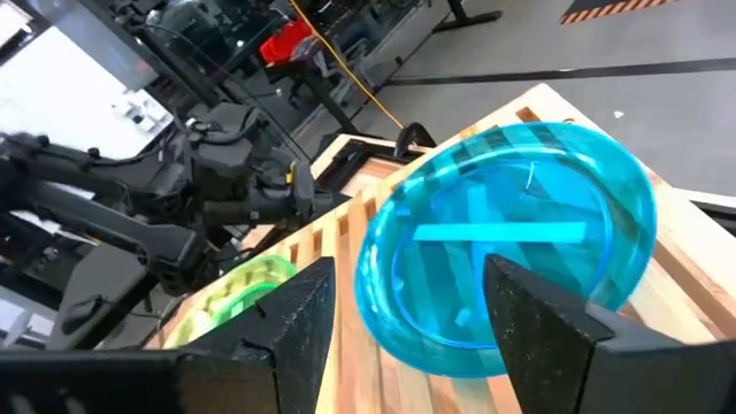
Is pixel (412, 293) farther from the camera than pixel (382, 44), or is it the other way around? Pixel (382, 44).
In this picture, how far from the camera is pixel (290, 46)? A rough figure will do. 265 centimeters.
Estimate depth: pixel (24, 274). A rough figure will do. 296 centimeters.
Which is closest to the camera between pixel (71, 136) and pixel (584, 130)? Pixel (584, 130).
what is distance of pixel (234, 31) to the camera
A rough figure will do. 335 centimeters.
